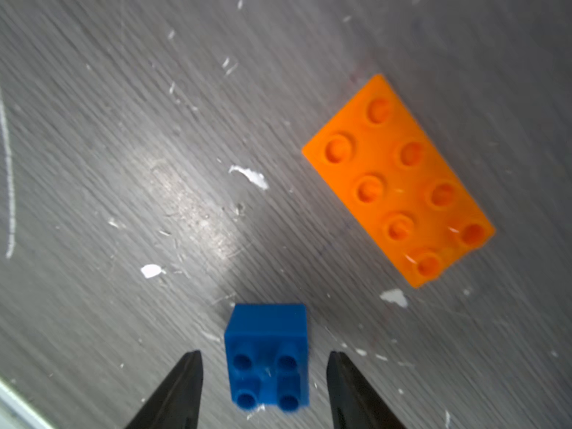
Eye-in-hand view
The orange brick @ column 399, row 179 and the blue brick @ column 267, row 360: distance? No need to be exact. 7 cm.
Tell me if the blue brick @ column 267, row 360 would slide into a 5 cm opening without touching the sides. Yep.
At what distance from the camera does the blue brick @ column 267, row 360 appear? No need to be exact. 9 cm.
